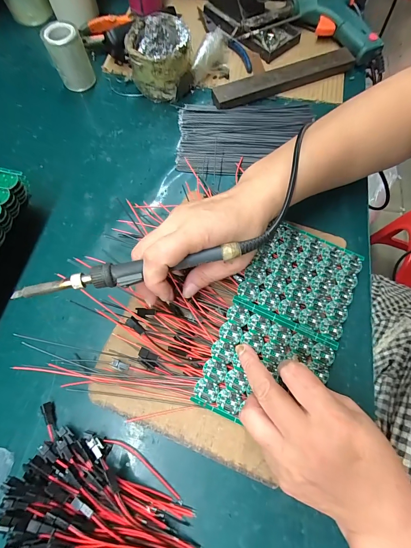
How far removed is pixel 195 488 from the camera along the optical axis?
0.23 m

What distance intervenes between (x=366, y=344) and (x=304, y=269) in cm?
9.6

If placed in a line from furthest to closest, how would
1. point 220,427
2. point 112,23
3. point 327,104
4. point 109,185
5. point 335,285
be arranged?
point 112,23, point 327,104, point 109,185, point 335,285, point 220,427

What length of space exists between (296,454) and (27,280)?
1.013 ft

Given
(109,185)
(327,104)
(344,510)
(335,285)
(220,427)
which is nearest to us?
(344,510)

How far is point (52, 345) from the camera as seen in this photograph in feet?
0.92

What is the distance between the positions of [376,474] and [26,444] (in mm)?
278

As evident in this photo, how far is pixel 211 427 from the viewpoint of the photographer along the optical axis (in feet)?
0.81

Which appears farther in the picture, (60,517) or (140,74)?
(140,74)

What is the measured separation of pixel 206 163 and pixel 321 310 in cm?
22.7

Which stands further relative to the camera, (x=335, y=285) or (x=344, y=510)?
(x=335, y=285)

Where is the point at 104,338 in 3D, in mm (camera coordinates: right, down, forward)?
(-104, 67, 282)

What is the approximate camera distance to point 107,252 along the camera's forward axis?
313 mm

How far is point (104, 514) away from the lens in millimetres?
215

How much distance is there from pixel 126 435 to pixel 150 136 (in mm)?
363

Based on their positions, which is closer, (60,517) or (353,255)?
(60,517)

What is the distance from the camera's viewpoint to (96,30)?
450mm

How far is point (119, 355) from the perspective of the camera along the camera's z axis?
0.27 metres

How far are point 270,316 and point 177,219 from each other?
13.0cm

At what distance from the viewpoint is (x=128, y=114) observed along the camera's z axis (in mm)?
394

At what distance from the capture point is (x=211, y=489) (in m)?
0.23

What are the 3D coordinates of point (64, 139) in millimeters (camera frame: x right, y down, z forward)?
(-199, -189, 384)

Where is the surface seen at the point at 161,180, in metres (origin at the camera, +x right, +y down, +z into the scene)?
(-0.056, -0.119, 0.351)
